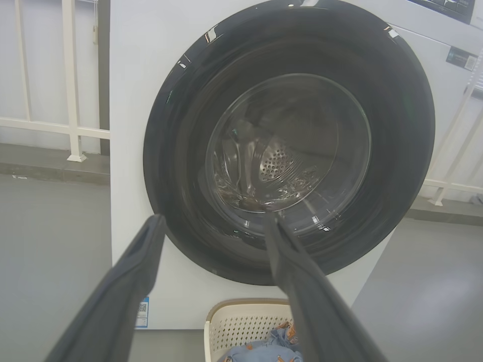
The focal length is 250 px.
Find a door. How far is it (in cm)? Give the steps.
Position in the image: (181, 151)
Edges: (143, 142), (433, 142)
Span in the image = 433 - 143 = 290 px
True span: about 45.1 cm
Distance from the camera = focal length * true span / span in the image = 250 * 45.1 / 290 = 38.9 cm
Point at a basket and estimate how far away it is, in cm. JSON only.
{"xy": [231, 322], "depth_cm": 54.0}
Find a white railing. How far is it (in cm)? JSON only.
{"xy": [70, 101], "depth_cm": 103.5}
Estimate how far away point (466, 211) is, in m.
1.442
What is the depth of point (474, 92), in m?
1.229
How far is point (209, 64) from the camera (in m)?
0.324
